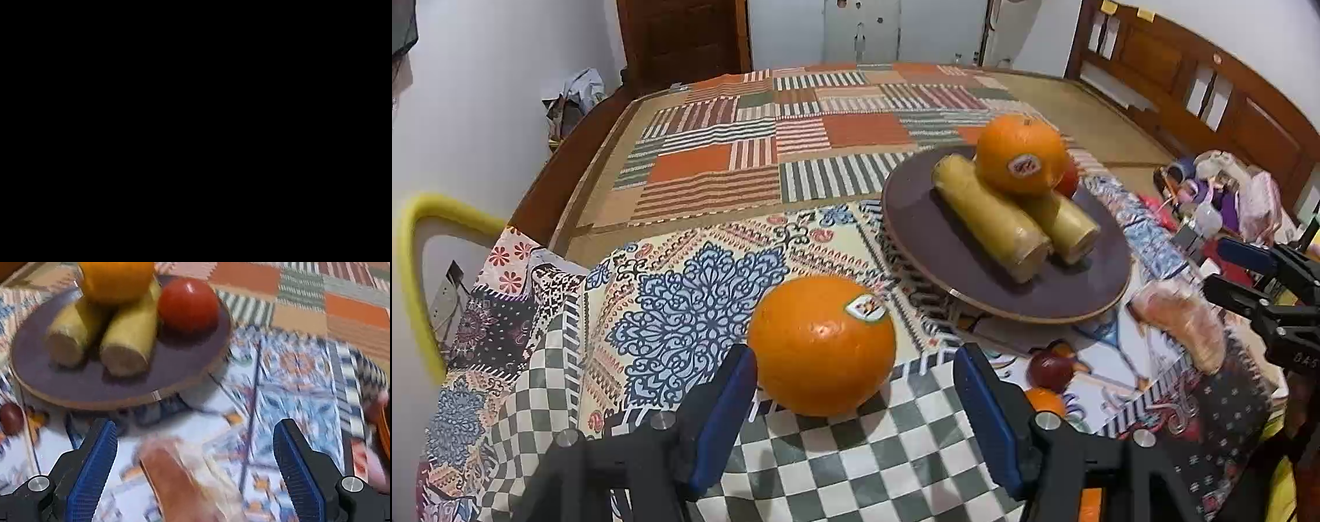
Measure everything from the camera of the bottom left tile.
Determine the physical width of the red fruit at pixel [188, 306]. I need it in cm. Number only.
5
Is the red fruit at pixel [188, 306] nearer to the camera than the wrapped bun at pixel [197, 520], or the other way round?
wrapped bun
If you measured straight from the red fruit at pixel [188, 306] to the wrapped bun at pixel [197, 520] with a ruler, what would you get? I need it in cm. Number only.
16
